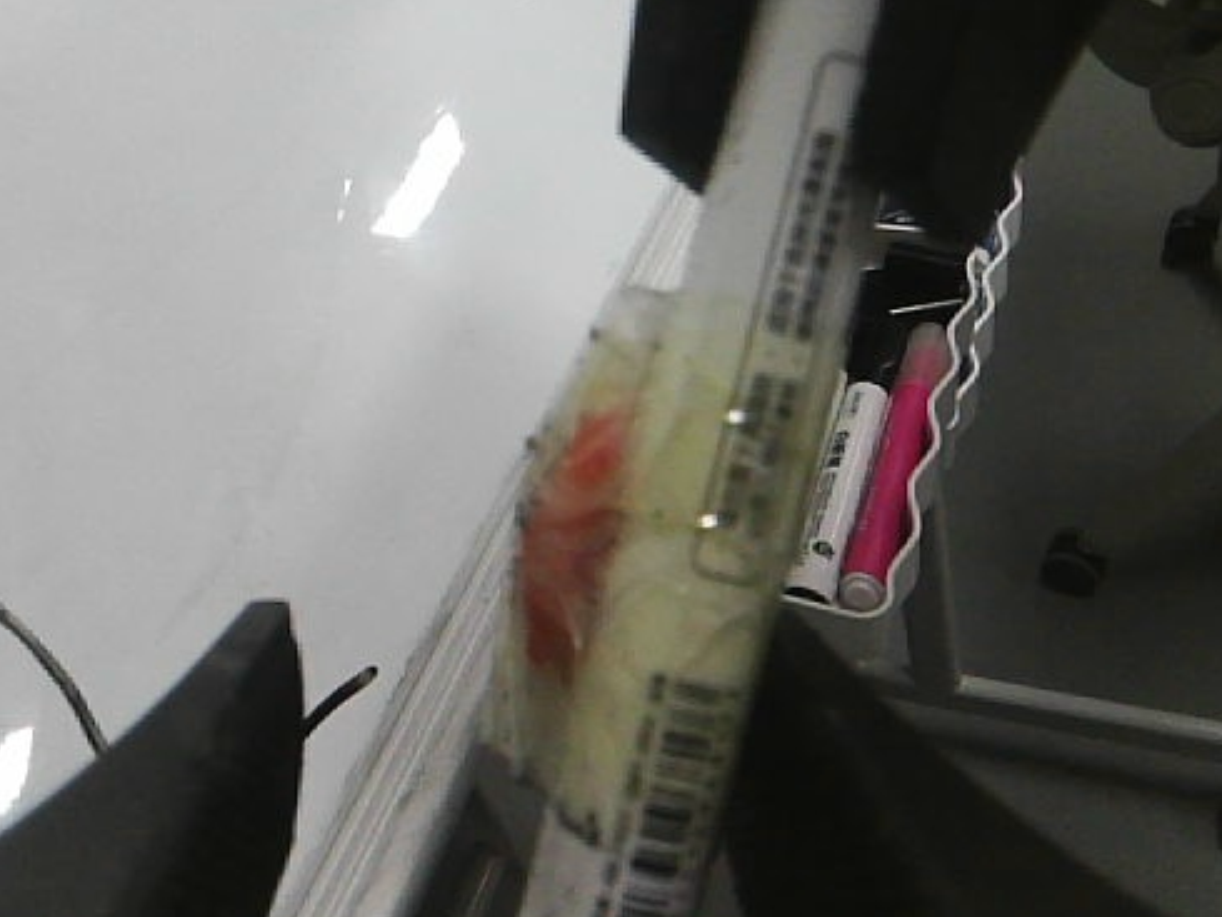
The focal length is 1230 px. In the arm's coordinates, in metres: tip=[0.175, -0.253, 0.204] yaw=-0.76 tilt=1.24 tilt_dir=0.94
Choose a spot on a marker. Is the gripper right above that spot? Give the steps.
Marker: pixel (843, 493)
Where the gripper would land: (523, 709)
Offset right in the picture ≈ 0.038 m
Offset up in the picture ≈ 0.230 m
Picture right, in the arm's axes = (cos(yaw), sin(yaw)) = (cos(-0.76), sin(-0.76)) = (0.725, -0.689)
Picture up, in the arm's axes = (-sin(yaw), cos(yaw)) = (0.689, 0.725)
Move = offset right · picture right + offset up · picture up = 0.038 · (0.725, -0.689) + 0.230 · (0.689, 0.725) = (0.186, 0.141) m
New position = tip + move = (0.175, -0.253) + (0.186, 0.141) = (0.361, -0.112) m
Length of the move = √(0.186² + 0.141²) = 0.233 m
Lined up (within 0.02 m)? 0.233 ≥ 0.02, so no
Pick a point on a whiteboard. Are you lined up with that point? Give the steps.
Whiteboard: pixel (91, 166)
Where the gripper would land: (523, 709)
Offset right in the picture ≈ -0.096 m
Offset up in the picture ≈ 0.149 m
Picture right, in the arm's axes = (cos(yaw), sin(yaw)) = (cos(-0.76), sin(-0.76)) = (0.725, -0.689)
Picture up, in the arm's axes = (-sin(yaw), cos(yaw)) = (0.689, 0.725)
Move = offset right · picture right + offset up · picture up = -0.096 · (0.725, -0.689) + 0.149 · (0.689, 0.725) = (0.033, 0.174) m
New position = tip + move = (0.175, -0.253) + (0.033, 0.174) = (0.208, -0.079) m
Length of the move = √(0.033² + 0.174²) = 0.177 m
Lined up (within 0.02 m)? 0.177 ≥ 0.02, so no
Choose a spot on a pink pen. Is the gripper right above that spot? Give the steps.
Pink pen: pixel (890, 465)
Where the gripper would land: (523, 709)
Offset right in the picture ≈ 0.056 m
Offset up in the picture ≈ 0.240 m
Picture right, in the arm's axes = (cos(yaw), sin(yaw)) = (cos(-0.76), sin(-0.76)) = (0.725, -0.689)
Picture up, in the arm's axes = (-sin(yaw), cos(yaw)) = (0.689, 0.725)
Move = offset right · picture right + offset up · picture up = 0.056 · (0.725, -0.689) + 0.240 · (0.689, 0.725) = (0.206, 0.135) m
New position = tip + move = (0.175, -0.253) + (0.206, 0.135) = (0.381, -0.118) m
Length of the move = √(0.206² + 0.135²) = 0.246 m
Lined up (within 0.02 m)? 0.246 ≥ 0.02, so no
